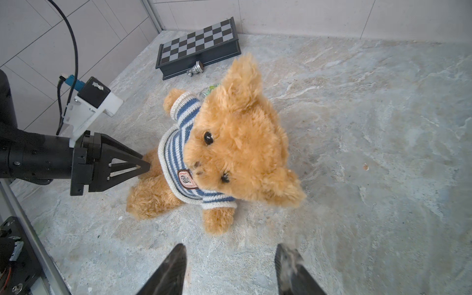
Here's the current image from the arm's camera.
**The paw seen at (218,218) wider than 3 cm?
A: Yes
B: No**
A

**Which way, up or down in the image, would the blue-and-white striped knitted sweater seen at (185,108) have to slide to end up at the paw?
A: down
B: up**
A

